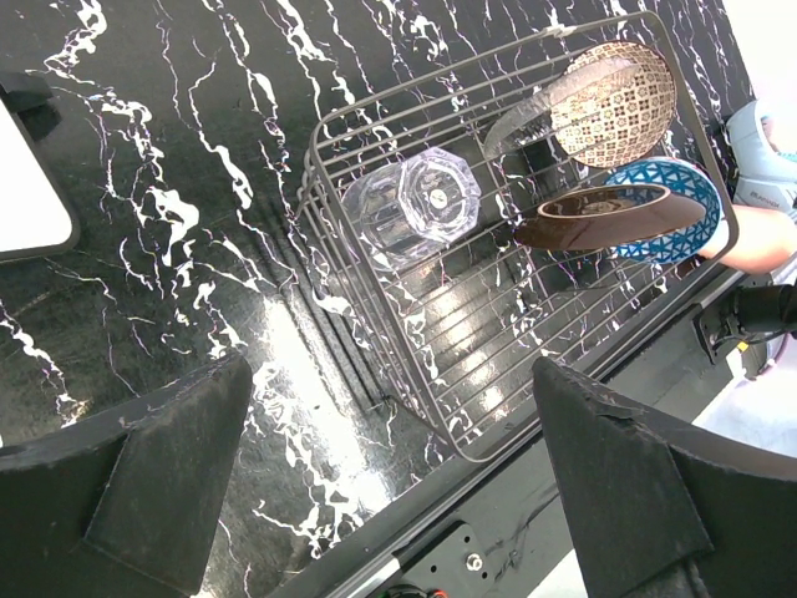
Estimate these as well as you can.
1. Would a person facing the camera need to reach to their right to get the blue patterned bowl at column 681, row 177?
No.
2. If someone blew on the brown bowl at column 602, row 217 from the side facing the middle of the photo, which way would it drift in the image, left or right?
Right.
